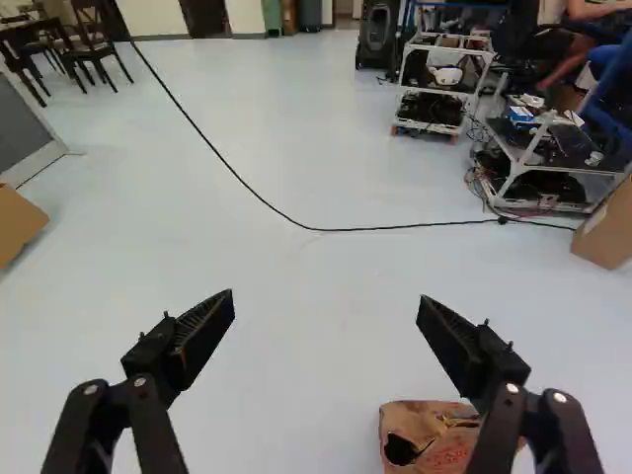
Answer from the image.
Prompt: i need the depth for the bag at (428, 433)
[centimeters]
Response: 50.7 cm.

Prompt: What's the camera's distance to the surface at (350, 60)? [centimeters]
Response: The depth is 370.7 cm.

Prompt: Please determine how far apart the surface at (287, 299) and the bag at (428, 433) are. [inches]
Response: Best guess: 27.9 in.

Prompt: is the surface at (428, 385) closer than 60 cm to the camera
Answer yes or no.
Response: No

